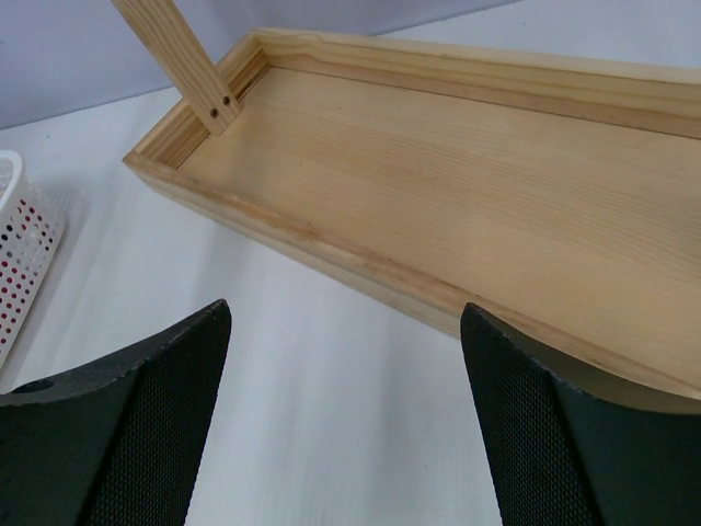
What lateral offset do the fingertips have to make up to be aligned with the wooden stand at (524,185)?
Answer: 13.9 centimetres right, approximately.
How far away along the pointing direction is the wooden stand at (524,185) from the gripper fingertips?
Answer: About 18.5 centimetres, forward only.
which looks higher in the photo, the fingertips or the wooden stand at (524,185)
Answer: The wooden stand at (524,185) is higher in the photo.
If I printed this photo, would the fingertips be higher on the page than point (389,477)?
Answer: Yes.
